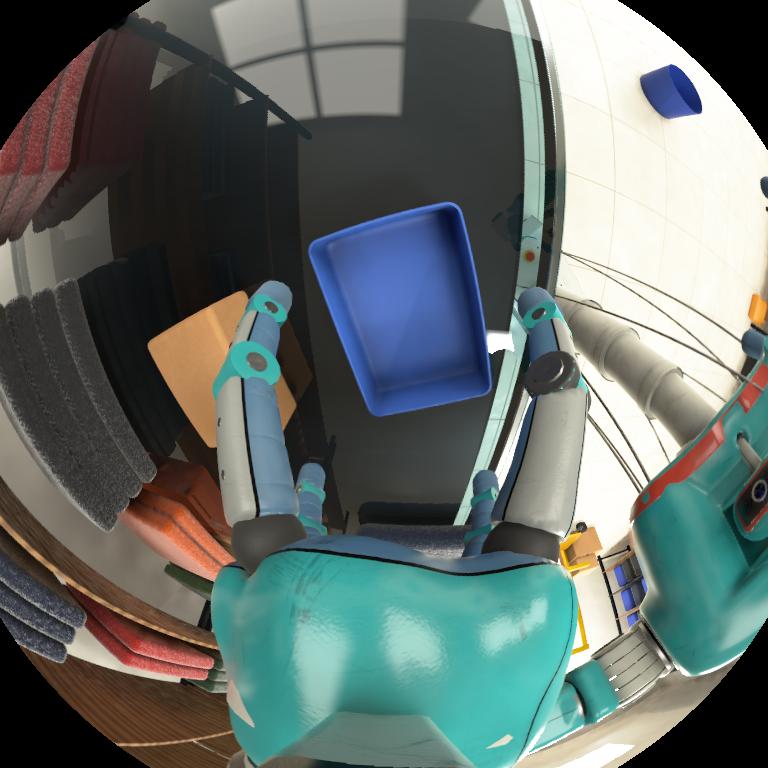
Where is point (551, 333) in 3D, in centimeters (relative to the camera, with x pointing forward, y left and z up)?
(6.6, -4.8, 1.4)

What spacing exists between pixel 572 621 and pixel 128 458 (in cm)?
75.4

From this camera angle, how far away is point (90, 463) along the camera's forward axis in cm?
29.9

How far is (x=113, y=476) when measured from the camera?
0.368 m

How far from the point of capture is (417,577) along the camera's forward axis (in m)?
0.028

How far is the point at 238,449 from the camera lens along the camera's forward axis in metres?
0.047

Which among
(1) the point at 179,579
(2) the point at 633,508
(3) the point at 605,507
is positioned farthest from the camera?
(3) the point at 605,507

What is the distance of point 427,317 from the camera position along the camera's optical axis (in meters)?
0.295

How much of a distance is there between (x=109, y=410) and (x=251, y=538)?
0.652 m

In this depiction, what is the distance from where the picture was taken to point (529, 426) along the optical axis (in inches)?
2.08

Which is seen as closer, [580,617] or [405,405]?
[405,405]

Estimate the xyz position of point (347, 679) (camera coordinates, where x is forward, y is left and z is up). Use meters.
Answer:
(0.016, 0.004, -0.032)

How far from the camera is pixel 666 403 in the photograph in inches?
11.51

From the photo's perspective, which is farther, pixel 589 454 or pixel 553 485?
pixel 589 454

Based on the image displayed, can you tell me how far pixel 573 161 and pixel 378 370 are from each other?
1.348 metres

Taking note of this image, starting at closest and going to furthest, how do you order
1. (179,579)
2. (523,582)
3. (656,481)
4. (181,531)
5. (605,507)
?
(523,582) → (656,481) → (181,531) → (179,579) → (605,507)

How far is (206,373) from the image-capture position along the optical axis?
0.868 ft

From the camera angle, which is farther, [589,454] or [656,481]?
[589,454]

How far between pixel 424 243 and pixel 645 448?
8.860 feet

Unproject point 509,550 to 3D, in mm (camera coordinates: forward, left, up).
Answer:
(38, -22, -29)

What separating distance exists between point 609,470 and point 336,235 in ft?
8.614

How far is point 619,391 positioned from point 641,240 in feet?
3.113

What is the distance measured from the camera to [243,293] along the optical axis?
284mm
